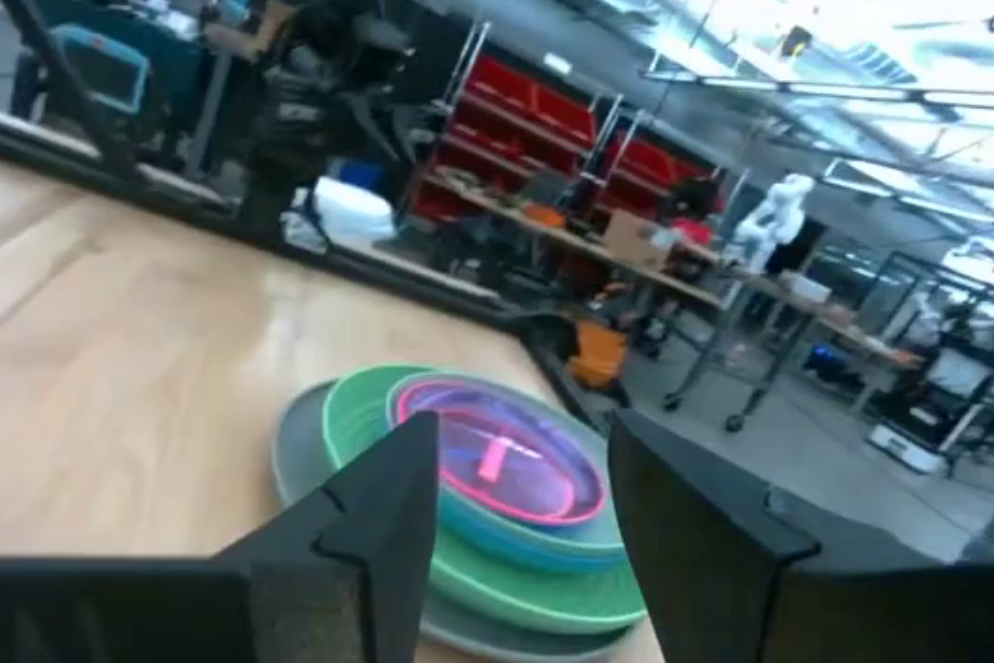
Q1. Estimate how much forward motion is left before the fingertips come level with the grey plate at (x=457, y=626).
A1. That'd be 12.5 cm.

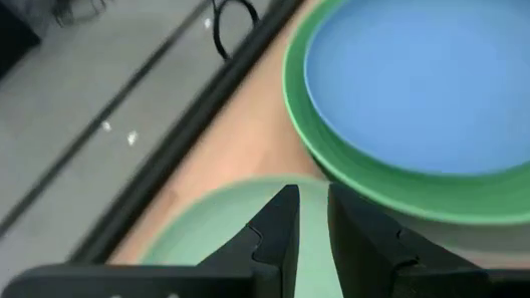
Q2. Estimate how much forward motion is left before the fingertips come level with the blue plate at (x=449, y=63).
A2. That'd be 17.5 cm.

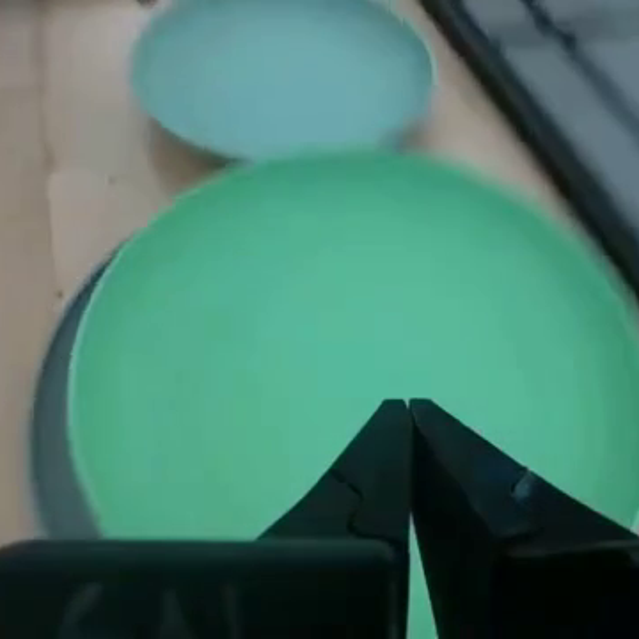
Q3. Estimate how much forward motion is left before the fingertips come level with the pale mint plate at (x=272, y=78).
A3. That'd be 32.8 cm.

